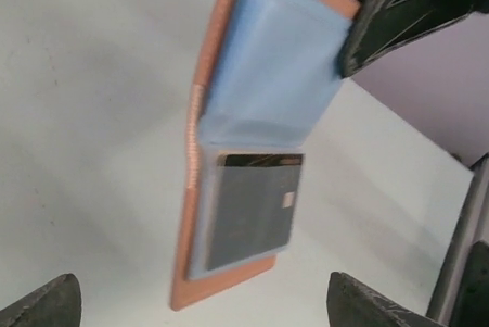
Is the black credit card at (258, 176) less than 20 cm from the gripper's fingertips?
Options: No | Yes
Yes
